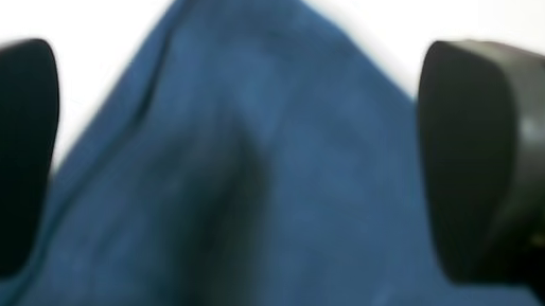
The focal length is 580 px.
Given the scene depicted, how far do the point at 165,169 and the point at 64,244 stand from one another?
0.036m

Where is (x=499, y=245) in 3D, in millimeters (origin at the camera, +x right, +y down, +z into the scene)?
(30, 12, 80)

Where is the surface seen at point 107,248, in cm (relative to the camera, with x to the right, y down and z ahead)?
(-4.8, 2.7, 16.6)

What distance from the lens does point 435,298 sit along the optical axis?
0.211 meters

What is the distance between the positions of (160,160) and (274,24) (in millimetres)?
58

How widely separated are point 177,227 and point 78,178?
3.3 cm

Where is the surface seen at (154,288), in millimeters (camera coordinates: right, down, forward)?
(-35, 40, 172)

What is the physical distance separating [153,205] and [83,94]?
0.039 m

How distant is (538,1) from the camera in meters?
0.238

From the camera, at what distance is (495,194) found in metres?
0.077

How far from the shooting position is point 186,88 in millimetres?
176

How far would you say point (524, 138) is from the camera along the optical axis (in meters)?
0.073

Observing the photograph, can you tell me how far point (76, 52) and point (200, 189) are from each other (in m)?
0.055

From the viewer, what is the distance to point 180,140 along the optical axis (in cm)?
17.6

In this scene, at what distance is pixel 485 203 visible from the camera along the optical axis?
0.080m

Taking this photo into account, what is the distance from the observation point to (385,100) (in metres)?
0.206

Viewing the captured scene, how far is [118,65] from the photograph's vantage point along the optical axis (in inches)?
6.61

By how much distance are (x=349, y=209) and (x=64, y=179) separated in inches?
3.65
